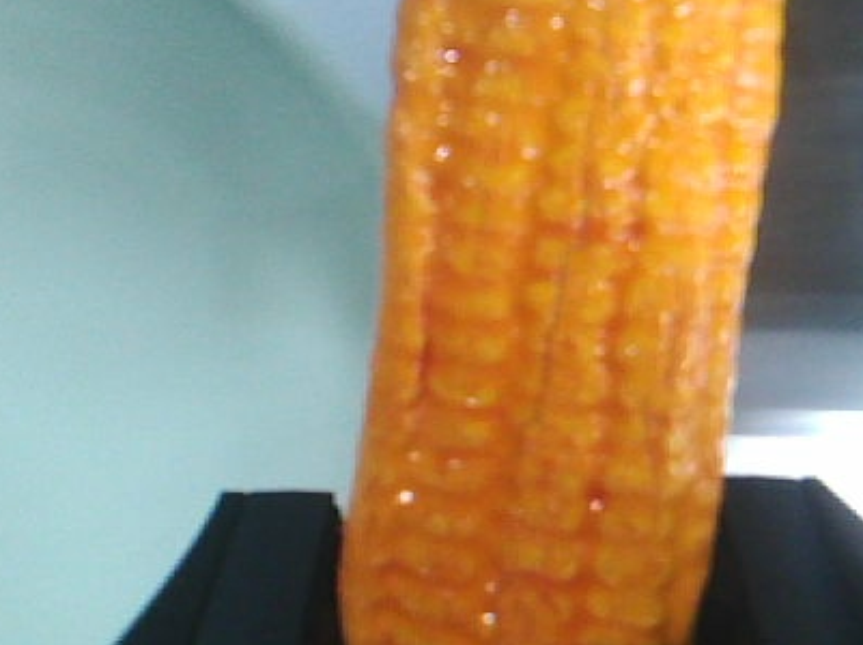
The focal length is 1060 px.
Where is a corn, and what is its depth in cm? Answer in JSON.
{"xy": [584, 110], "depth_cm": 10.0}
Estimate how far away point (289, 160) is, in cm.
20.6
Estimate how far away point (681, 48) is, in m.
0.101
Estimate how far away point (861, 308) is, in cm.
16.5
